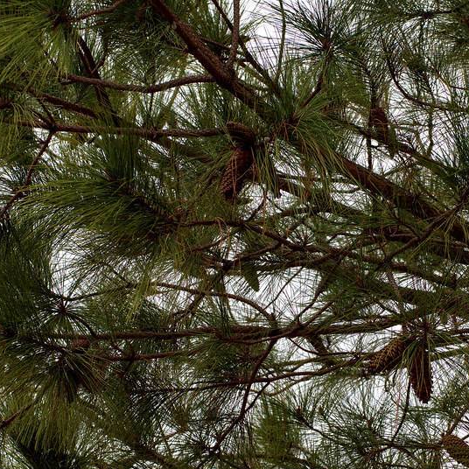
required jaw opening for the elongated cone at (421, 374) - 4 cm
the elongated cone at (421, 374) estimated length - 10 cm
